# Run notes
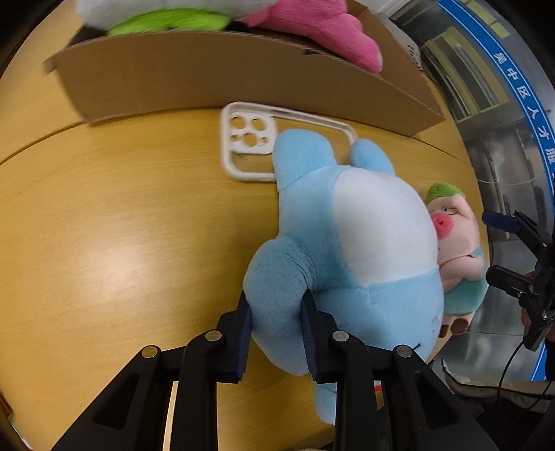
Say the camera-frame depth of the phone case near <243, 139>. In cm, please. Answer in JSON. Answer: {"answer_cm": 17.7}
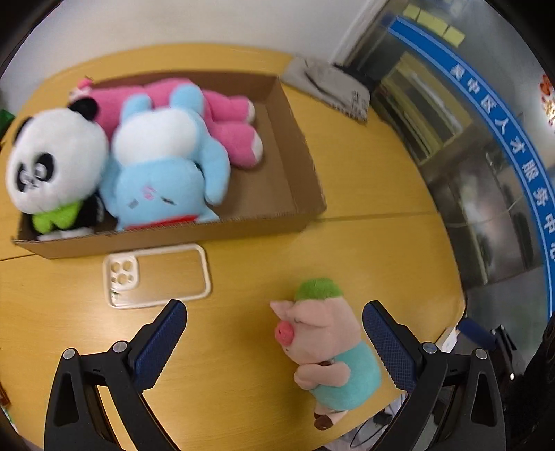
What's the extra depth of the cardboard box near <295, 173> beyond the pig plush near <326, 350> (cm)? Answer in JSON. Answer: {"answer_cm": 14.6}
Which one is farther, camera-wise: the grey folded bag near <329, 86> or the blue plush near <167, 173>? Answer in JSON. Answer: {"answer": "grey folded bag"}
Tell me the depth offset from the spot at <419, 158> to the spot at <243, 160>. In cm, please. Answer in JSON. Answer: {"answer_cm": -29.4}
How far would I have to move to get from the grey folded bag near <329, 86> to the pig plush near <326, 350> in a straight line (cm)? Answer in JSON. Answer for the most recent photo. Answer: {"answer_cm": 69.0}
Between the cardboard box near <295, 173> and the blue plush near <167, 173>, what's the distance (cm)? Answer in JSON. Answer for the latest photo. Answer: {"answer_cm": 21.9}
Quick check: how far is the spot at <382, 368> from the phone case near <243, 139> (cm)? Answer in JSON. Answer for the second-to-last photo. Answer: {"answer_cm": 19.3}
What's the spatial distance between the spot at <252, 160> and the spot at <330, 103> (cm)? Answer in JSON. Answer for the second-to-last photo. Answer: {"answer_cm": 10.5}
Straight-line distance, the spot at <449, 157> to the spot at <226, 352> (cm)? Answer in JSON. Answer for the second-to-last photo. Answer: {"answer_cm": 61.2}
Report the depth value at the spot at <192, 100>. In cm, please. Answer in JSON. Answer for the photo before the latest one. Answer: {"answer_cm": 13.9}
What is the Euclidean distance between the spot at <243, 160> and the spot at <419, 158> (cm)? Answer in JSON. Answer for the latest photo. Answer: {"answer_cm": 67.7}
